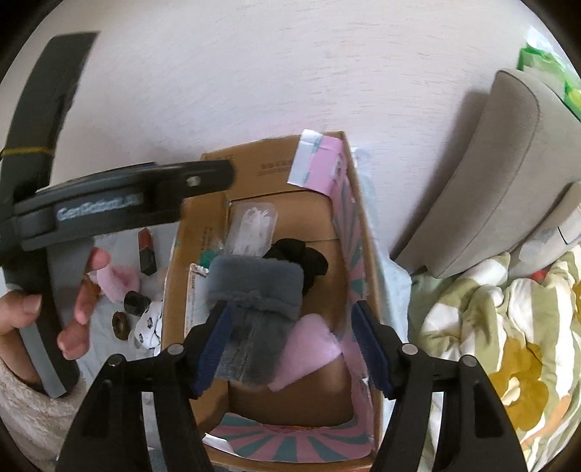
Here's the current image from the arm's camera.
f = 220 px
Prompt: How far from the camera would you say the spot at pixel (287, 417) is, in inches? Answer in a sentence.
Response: The distance between the camera and the spot at pixel (287, 417) comes out to 7.9 inches.

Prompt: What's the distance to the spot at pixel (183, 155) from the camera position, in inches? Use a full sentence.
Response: In camera coordinates, the spot at pixel (183, 155) has a depth of 10.9 inches.

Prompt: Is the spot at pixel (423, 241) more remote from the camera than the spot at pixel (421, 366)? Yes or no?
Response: yes

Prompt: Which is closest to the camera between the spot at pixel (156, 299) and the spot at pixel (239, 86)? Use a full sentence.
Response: Of the spot at pixel (156, 299) and the spot at pixel (239, 86), nearest the camera position is the spot at pixel (239, 86).

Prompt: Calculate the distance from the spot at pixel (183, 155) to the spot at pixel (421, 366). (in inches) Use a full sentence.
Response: The straight-line distance between the spot at pixel (183, 155) and the spot at pixel (421, 366) is 13.4 inches.

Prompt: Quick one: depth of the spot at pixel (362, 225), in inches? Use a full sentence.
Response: From the lens, the spot at pixel (362, 225) is about 7.4 inches away.

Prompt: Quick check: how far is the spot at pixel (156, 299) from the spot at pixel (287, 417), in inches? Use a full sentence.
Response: The straight-line distance between the spot at pixel (156, 299) and the spot at pixel (287, 417) is 10.2 inches.

